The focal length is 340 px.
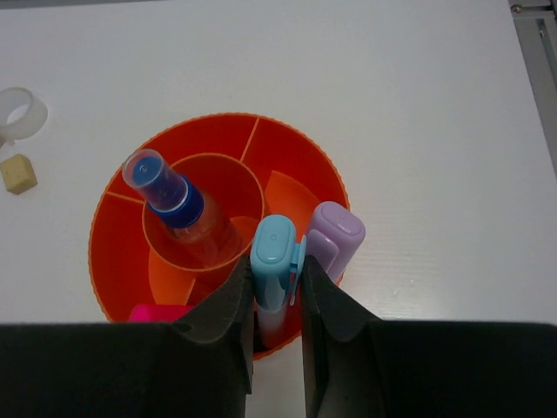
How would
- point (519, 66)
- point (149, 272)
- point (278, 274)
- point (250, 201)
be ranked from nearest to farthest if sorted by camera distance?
point (278, 274) < point (250, 201) < point (149, 272) < point (519, 66)

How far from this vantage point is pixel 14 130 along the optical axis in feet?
1.085

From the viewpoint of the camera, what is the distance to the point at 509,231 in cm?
26.7

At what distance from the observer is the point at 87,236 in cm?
29.6

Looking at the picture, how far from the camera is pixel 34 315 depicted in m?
0.275

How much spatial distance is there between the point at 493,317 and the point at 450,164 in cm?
12.6

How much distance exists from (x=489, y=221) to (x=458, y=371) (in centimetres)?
28.2

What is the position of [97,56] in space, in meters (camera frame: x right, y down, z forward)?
(-0.203, -0.169, 0.370)

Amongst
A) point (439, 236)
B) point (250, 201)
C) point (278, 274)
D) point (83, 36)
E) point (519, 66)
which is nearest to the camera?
point (278, 274)

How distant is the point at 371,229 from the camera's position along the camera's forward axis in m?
0.276

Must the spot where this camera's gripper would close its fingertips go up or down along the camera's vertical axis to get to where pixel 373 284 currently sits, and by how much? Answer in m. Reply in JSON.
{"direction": "down", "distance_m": 0.032}

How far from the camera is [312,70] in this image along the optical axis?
338 mm

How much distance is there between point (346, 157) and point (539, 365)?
0.915 ft

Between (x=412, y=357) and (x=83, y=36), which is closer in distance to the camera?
(x=412, y=357)

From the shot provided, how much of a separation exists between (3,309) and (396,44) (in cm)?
42.8

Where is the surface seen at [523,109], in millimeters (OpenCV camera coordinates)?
(216, -92, 304)

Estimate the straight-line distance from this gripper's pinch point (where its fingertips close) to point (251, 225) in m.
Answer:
0.089

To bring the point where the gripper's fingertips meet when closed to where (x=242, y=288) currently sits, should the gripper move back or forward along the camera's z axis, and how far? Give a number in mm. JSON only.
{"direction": "back", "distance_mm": 43}

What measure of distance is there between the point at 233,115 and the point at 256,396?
7.60 inches

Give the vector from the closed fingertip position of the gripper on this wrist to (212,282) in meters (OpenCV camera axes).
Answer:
(-0.033, 0.013, 0.024)

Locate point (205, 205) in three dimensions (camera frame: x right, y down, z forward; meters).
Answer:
(-0.037, -0.003, 0.166)

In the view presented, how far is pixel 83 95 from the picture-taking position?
35.2cm

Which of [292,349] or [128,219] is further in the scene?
[292,349]

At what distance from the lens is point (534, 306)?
0.807 feet

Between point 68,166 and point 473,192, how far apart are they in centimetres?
36.5

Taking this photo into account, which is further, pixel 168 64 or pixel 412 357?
pixel 168 64

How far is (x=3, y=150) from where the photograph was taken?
13.23 inches
